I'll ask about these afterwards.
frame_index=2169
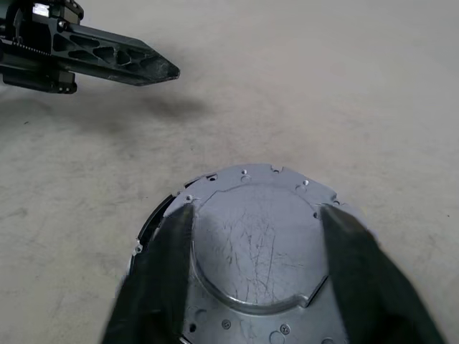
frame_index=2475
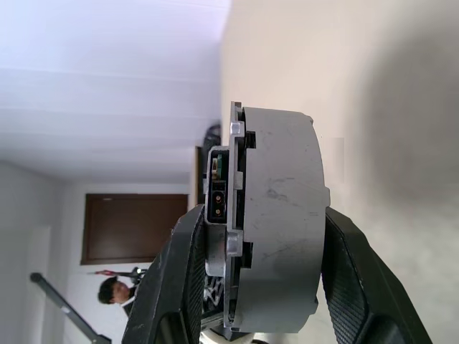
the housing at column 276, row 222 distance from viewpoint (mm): 77
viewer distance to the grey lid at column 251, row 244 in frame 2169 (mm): 101
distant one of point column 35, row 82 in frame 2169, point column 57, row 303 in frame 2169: point column 35, row 82 in frame 2169
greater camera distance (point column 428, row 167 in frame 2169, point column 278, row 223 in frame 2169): point column 428, row 167 in frame 2169
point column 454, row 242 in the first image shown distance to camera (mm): 121
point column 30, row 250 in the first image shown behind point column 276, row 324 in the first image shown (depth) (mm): 45
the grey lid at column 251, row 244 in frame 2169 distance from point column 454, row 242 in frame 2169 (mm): 92
